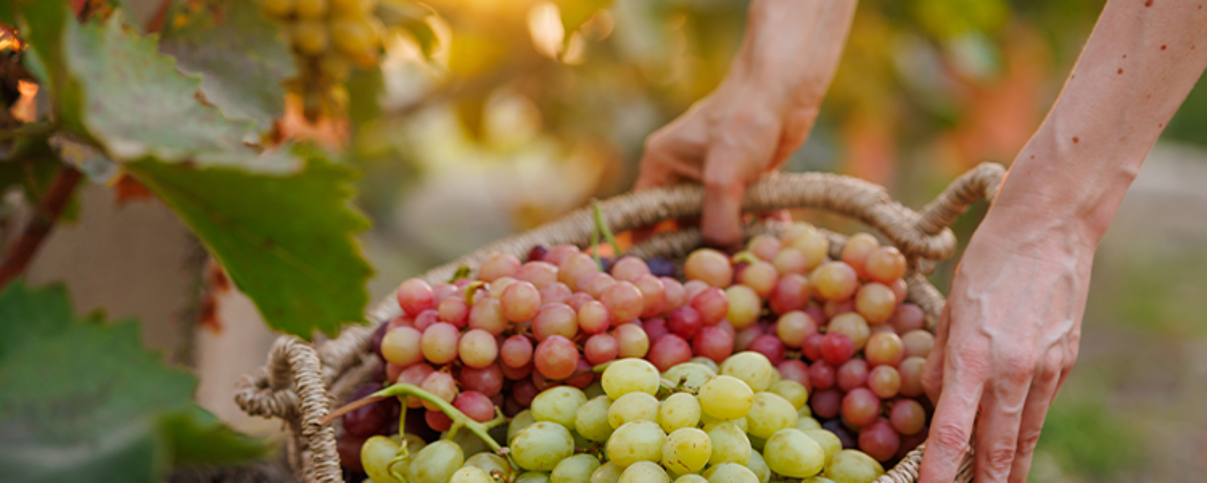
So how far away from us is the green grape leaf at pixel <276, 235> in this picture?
The range from the camera to the green grape leaf at pixel <276, 235> is 38.3 cm.
